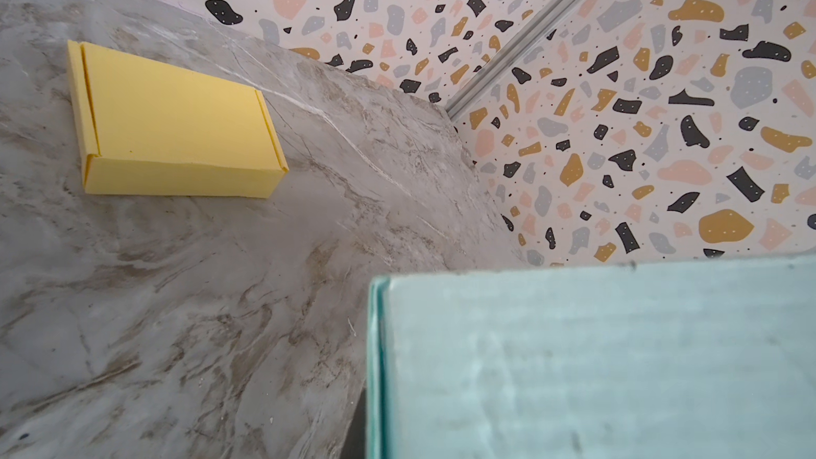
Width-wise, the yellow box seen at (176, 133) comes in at 10.9 centimetres.
